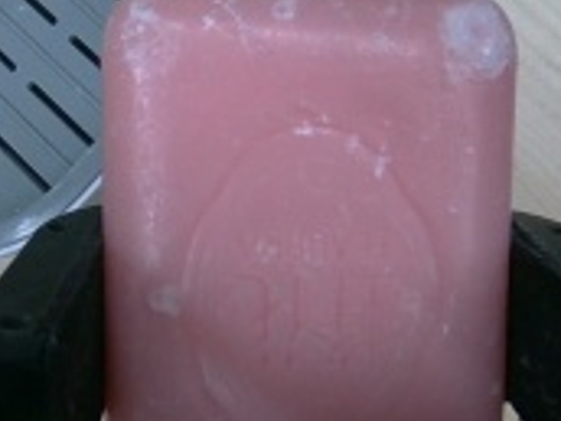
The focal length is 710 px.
What is the depth value of pixel (184,269)? Reply in plain English. Answer: Its depth is about 3.2 in.
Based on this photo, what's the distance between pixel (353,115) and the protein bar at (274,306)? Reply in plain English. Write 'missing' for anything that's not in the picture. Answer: missing
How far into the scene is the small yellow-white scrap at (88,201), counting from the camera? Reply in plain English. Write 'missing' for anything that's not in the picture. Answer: missing
What distance separates pixel (363,83) from the camera? Reply in plain English. Answer: 3.2 in or so.
Check whether the camera can see a pink soap bar. Answer: yes
